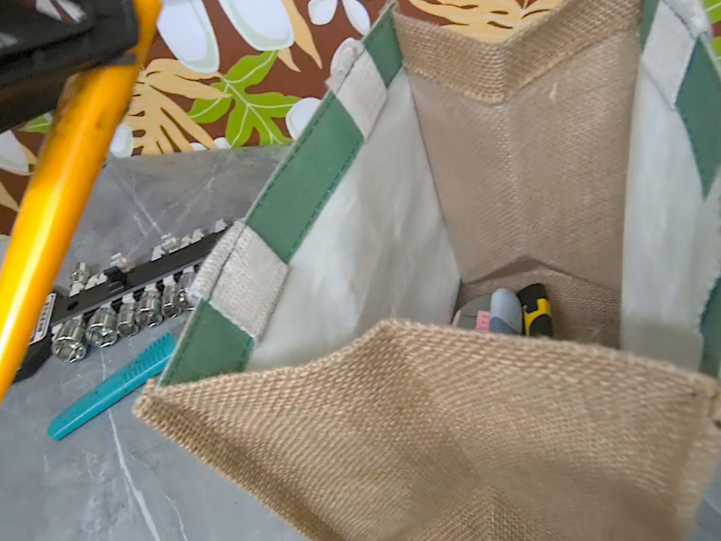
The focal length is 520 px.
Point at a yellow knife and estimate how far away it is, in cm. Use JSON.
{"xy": [54, 214], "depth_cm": 15.9}
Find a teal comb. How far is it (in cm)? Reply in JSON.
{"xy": [112, 395], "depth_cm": 48.5}
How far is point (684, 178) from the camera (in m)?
0.205
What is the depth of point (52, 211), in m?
0.159
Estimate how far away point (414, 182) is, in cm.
34.6
